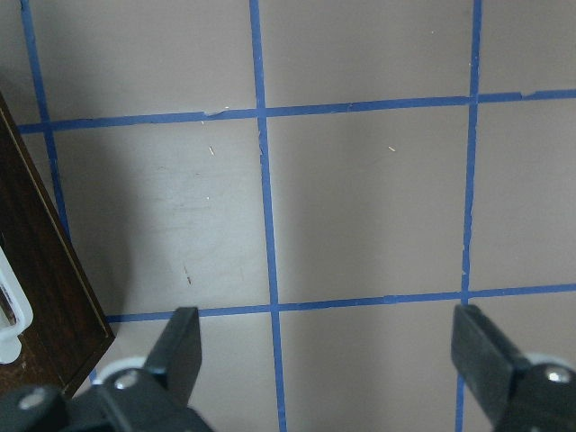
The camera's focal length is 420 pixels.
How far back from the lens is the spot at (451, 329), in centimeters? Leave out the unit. 53.6
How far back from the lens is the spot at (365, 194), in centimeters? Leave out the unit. 49.0
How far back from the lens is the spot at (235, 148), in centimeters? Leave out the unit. 47.4
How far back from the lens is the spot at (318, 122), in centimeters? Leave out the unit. 46.9
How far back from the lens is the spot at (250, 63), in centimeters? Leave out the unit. 45.2
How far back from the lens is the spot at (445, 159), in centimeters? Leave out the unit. 48.3
